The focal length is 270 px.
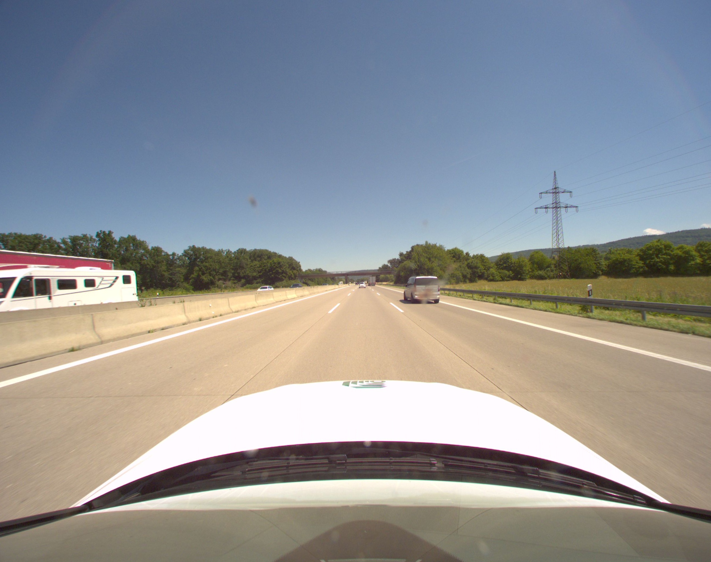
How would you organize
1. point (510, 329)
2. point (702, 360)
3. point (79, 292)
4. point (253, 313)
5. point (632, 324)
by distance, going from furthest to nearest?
point (79, 292)
point (253, 313)
point (632, 324)
point (510, 329)
point (702, 360)

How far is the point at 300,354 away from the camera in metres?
5.71

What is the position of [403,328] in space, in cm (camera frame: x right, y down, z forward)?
(140, 157, 866)

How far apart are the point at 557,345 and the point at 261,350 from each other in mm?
6728

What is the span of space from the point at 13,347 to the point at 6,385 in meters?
1.97

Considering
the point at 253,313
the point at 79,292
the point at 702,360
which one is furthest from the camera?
the point at 79,292

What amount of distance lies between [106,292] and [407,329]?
61.4ft

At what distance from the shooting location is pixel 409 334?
299 inches

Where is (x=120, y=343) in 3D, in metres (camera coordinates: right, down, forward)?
(-6.35, 1.67, 7.03)

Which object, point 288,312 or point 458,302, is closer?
point 288,312

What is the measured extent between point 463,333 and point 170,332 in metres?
9.13

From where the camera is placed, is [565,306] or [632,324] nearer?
[632,324]

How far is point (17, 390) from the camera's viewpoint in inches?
154

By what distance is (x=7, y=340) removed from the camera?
5.27 m

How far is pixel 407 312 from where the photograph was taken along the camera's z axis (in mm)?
13084

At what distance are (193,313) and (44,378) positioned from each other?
6866mm

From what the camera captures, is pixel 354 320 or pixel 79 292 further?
pixel 79 292

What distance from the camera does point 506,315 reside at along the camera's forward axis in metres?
11.4

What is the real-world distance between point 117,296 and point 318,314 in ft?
46.4

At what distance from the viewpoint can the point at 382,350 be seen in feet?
19.4

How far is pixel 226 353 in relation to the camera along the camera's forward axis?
5839 millimetres

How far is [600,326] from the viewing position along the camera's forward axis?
8.50 metres

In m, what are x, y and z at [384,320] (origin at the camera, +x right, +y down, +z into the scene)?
(0.96, 1.59, 10.40)
